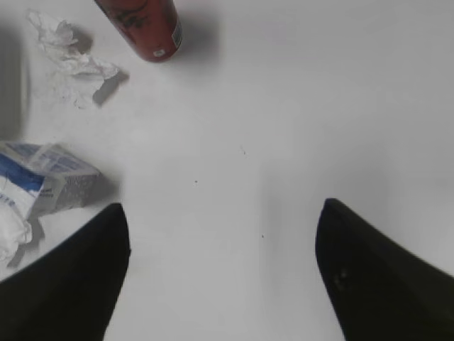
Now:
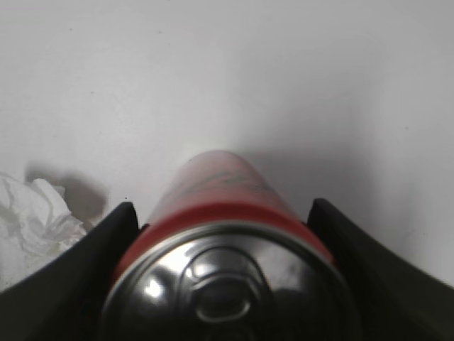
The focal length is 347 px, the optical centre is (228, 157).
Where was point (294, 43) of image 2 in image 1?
out of view
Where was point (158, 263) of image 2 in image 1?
out of view
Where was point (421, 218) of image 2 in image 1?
[277, 45]
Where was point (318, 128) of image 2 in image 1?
out of view
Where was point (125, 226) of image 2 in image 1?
on the gripper
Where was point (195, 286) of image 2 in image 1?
out of view
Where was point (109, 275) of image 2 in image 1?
on the gripper
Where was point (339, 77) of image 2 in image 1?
out of view
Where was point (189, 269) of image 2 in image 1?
out of view
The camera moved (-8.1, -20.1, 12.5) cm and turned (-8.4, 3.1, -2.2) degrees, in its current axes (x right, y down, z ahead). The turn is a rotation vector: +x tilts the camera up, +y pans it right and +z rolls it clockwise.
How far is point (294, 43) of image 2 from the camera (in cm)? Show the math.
Same point in image 1: out of view, so can't triangulate
Estimated depth: about 19.8 cm
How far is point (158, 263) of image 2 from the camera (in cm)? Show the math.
Same point in image 1: out of view, so can't triangulate
Estimated depth: about 7.4 cm
